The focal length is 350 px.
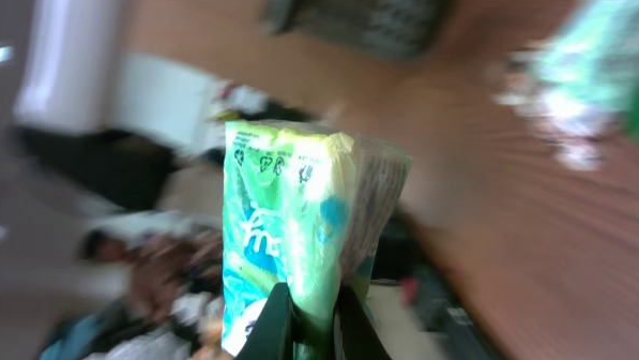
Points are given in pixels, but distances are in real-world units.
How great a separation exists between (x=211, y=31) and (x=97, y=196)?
0.619 m

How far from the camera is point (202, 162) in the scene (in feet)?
1.227

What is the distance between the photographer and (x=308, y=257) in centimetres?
8.2

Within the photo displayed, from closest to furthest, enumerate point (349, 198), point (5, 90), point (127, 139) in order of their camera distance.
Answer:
point (349, 198), point (127, 139), point (5, 90)

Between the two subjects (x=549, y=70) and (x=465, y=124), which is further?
(x=465, y=124)

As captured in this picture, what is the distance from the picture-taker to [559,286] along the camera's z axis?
0.330m

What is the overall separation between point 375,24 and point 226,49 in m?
0.427

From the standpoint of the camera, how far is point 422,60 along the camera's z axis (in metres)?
0.639

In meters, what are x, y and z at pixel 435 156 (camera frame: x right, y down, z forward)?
(0.182, -0.036, 0.542)

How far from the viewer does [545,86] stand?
0.333 m

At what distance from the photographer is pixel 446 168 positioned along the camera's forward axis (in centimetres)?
51.3

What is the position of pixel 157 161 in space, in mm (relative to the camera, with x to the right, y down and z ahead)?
(-157, -18, 338)

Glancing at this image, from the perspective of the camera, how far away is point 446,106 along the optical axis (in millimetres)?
546

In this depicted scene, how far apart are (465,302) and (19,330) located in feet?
15.976

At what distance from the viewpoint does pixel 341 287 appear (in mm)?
86

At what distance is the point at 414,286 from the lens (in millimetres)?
480

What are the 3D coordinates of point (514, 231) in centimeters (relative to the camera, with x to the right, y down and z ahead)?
(22.0, 5.9, 38.8)

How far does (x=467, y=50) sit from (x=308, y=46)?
0.455m

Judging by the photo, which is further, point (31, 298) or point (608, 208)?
point (31, 298)

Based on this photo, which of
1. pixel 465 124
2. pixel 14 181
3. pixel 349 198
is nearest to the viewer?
pixel 349 198

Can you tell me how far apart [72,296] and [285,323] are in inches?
189.87

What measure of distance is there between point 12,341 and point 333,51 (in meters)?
4.703

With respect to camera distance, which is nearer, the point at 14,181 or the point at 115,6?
the point at 115,6
